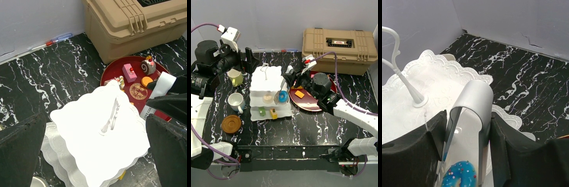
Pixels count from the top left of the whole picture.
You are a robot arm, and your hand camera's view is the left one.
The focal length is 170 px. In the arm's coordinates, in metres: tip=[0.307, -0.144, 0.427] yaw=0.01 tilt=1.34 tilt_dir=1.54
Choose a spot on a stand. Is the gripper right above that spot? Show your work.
Stand: at (103, 136)
Where the gripper would land: (82, 146)
Offset right in the image ≈ 0.036 m
Offset up in the image ≈ 0.018 m
Image right, in the arm's axes = (cos(yaw), sin(yaw)) = (cos(0.01), sin(0.01)) = (1.000, 0.010)
Image up, in the arm's axes = (-sin(yaw), cos(yaw)) = (-0.010, 1.000)
Move = offset right · image right + offset up · image up = 0.036 · (1.000, 0.010) + 0.018 · (-0.010, 1.000) = (0.036, 0.018) m
Goal = tip + move = (0.307, -0.144) + (0.036, 0.018) = (0.343, -0.126) m
Distance to move = √(0.036² + 0.018²) = 0.040 m
Lined up (within 0.02 m)? 0.040 ≥ 0.02, so no
